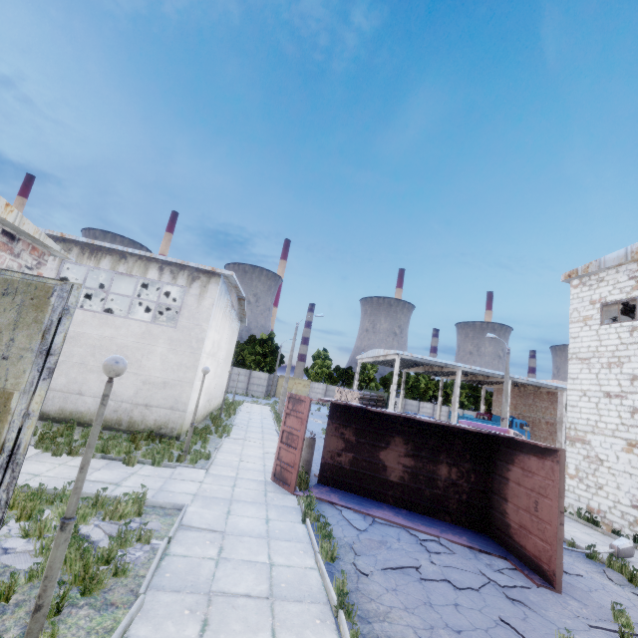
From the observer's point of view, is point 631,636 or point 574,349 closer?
point 631,636

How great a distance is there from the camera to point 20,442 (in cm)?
195

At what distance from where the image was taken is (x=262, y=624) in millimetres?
4750

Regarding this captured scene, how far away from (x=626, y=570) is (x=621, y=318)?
1255 centimetres

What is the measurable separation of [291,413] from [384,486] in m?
4.00

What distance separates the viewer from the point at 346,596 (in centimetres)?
518

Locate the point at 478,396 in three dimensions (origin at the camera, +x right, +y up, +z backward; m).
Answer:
(33.61, -16.33, -67.44)

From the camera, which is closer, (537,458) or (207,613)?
(207,613)

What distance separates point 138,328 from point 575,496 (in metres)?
20.9

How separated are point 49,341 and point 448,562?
9.29m

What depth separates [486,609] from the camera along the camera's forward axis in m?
6.12

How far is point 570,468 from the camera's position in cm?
1441

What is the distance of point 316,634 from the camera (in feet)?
15.6

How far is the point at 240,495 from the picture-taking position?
30.9ft

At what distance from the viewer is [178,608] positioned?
4.76 m

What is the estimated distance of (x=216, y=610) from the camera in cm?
486

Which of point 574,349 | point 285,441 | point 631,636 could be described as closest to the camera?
point 631,636

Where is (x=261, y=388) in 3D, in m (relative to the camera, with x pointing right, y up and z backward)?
(-8.47, -10.23, -47.12)

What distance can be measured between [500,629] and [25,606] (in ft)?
24.5

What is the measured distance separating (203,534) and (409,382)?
204ft

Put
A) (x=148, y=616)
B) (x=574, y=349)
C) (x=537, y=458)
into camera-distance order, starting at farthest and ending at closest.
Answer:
1. (x=574, y=349)
2. (x=537, y=458)
3. (x=148, y=616)

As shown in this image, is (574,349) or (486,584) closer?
(486,584)

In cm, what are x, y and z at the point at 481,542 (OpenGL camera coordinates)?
(456, -626, -892)
